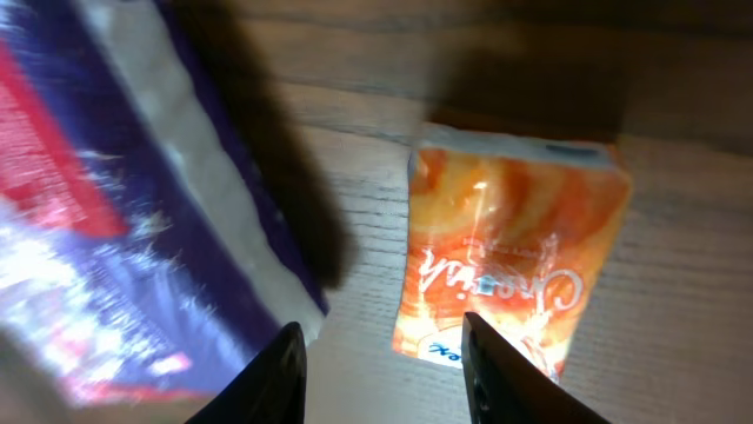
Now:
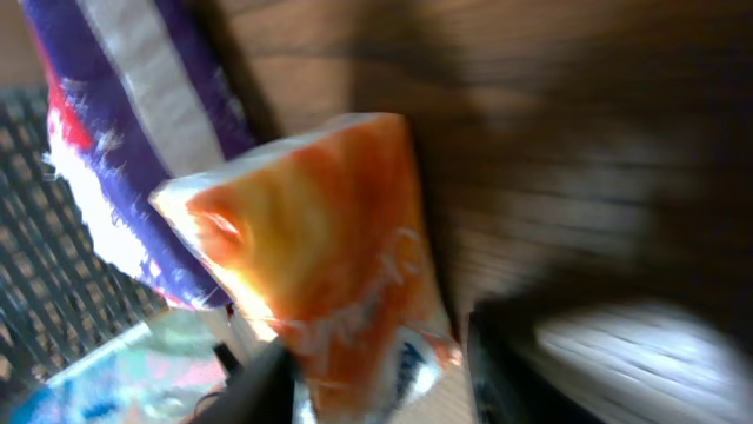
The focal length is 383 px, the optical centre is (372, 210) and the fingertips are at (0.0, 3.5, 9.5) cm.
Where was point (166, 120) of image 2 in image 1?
[214, 192]
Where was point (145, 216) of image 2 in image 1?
[210, 309]
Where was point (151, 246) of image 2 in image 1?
[193, 338]
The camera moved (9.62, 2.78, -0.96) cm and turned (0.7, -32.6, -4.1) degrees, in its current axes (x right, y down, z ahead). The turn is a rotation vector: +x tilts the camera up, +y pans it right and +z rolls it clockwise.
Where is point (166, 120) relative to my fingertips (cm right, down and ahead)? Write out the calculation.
Match in image 1: (214, 192)
Lens distortion: small
Without the rotation = (214, 192) rotated by (-0.7, 32.6, 4.1) degrees = (442, 195)
Shift in x = 442 − 166 = 276 px
Pixels from centre = 442 − 372 = 70 px
Depth = (focal length × move right − pixels from centre × move ahead) / shift = (383 × 9.62 − 70 × (-0.96)) / 276 = (3684.46 − (-67.2)) / 276 = 3751.66 / 276 = 13.6 cm
Right of the camera = (x − centre x) × depth / focal length = (166 − 372) × 13.6 / 383 = -7.3 cm
Down from the camera = (y − centre y) × depth / focal length = (120 − 210) × 13.6 / 383 = -3.2 cm
Offset = (right, down, depth) − fingertips = (-7.3, -3.2, 13.6) − (0.0, 3.5, 9.5) = (-7.3, -6.7, 4.1) cm
Between the fingers? no
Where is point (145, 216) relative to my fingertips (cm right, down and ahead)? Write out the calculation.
Match in image 1: (210, 309)
Lens distortion: small
Without the rotation = (210, 309) rotated by (-0.7, 32.6, 4.1) degrees = (431, 304)
Shift in x = 431 − 145 = 286 px
Pixels from centre = 431 − 372 = 59 px
Depth = (focal length × move right − pixels from centre × move ahead) / shift = (383 × 9.62 − 59 × (-0.96)) / 286 = (3684.46 − (-56.64)) / 286 = 3741.1 / 286 = 13.1 cm
Right of the camera = (x − centre x) × depth / focal length = (145 − 372) × 13.1 / 383 = -7.8 cm
Down from the camera = (y − centre y) × depth / focal length = (216 − 210) × 13.1 / 383 = 0.2 cm
Offset = (right, down, depth) − fingertips = (-7.8, 0.2, 13.1) − (0.0, 3.5, 9.5) = (-7.8, -3.3, 3.6) cm
Between the fingers? no
